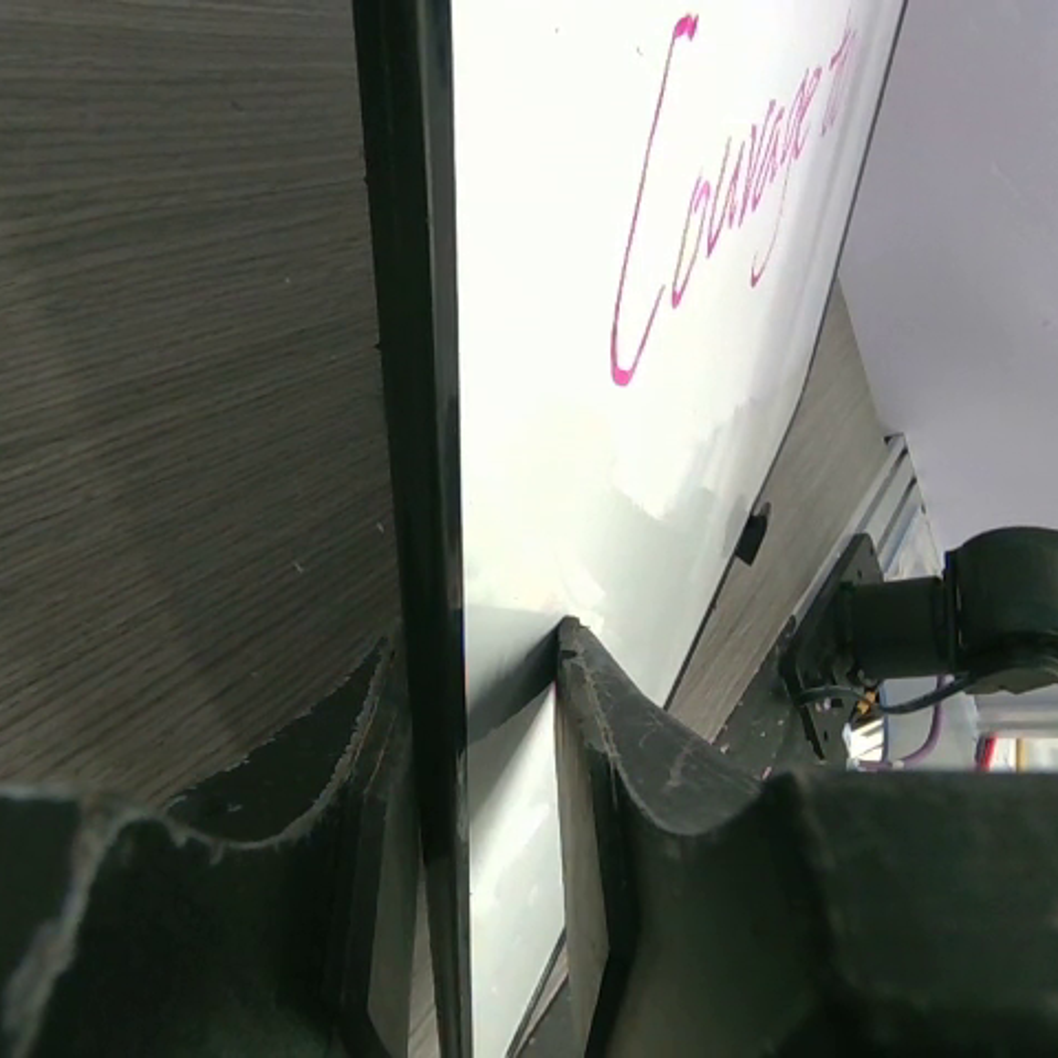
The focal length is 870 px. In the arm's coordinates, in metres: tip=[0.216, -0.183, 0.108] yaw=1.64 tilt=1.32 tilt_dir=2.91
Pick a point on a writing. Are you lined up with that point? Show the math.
Writing: at (715, 199)
Spot straight below the gripper: (206, 685)
Offset right in the picture ≈ 0.019 m
Offset up in the picture ≈ 0.081 m
Picture right, in the arm's axes = (cos(yaw), sin(yaw)) = (cos(1.64), sin(1.64)) = (-0.069, 0.998)
Picture up, in the arm's axes = (-sin(yaw), cos(yaw)) = (-0.998, -0.069)
Move = offset right * picture right + offset up * picture up = 0.019 * (-0.069, 0.998) + 0.081 * (-0.998, -0.069) = (-0.082, 0.013) m
New position = tip + move = (0.216, -0.183) + (-0.082, 0.013) = (0.134, -0.170) m
Length of the move = sqrt((-0.082)^2 + 0.013^2) = 0.083 m
Lined up (within 0.02 m)? 0.083 >= 0.02, so no
